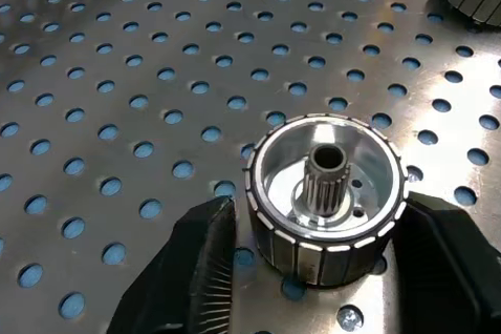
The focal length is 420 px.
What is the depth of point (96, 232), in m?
0.112
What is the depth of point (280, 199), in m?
0.096
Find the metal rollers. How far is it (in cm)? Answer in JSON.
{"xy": [326, 201], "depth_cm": 8.8}
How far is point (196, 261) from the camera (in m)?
0.081
